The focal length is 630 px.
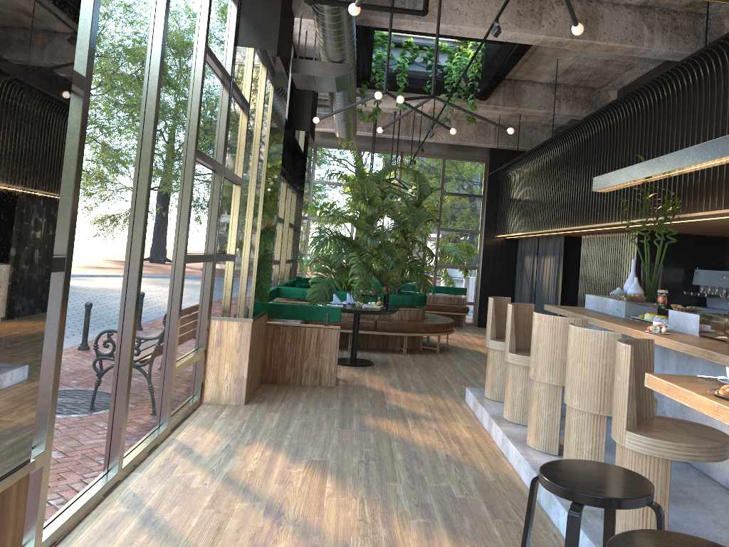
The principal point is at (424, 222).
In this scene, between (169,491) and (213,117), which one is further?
(213,117)

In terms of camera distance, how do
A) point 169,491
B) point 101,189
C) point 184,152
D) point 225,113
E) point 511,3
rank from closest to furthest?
point 101,189 < point 169,491 < point 184,152 < point 225,113 < point 511,3

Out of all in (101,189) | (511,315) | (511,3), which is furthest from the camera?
(511,3)

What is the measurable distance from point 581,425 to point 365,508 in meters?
1.34

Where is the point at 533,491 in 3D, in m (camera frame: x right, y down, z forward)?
(0.42, 1.03, 2.44)

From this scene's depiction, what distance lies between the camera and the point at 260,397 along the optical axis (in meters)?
6.08

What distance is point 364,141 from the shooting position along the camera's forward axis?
46.3ft

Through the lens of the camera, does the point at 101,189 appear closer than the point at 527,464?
Yes

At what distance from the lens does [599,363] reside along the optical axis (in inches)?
144

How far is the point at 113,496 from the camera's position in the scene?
3.53 m

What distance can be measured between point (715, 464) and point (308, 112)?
7.58 meters

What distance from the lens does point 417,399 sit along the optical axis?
651 centimetres

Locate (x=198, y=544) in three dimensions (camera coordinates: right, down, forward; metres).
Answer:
(-1.09, 1.55, 3.05)

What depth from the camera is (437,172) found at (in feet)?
47.1

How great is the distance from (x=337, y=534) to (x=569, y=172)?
720 cm

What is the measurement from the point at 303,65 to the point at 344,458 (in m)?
4.20

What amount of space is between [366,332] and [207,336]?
3735 millimetres

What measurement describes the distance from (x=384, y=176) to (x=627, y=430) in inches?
323

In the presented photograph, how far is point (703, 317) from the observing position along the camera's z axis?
4.46 meters

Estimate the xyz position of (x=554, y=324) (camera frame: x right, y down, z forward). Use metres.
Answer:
(0.93, 0.72, 4.49)

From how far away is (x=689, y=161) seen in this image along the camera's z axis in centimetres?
484

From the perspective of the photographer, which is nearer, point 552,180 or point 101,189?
point 101,189

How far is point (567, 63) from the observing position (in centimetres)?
924
